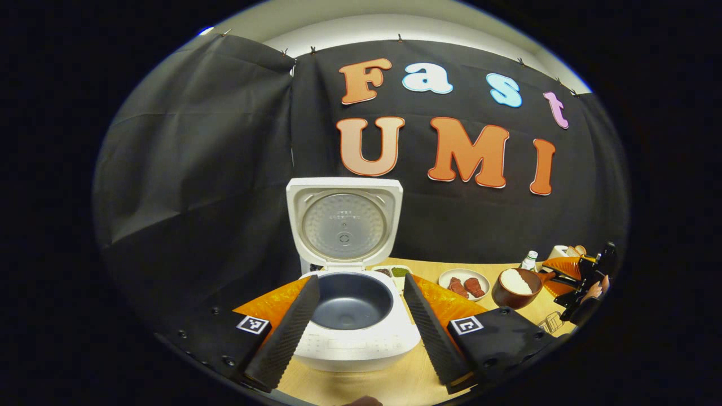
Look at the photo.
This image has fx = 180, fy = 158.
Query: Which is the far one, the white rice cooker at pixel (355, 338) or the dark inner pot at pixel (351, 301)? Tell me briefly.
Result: Looks like the dark inner pot.
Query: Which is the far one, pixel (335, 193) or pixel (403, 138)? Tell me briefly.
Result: Looks like pixel (403, 138).
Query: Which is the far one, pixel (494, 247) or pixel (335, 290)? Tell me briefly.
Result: Looks like pixel (494, 247).
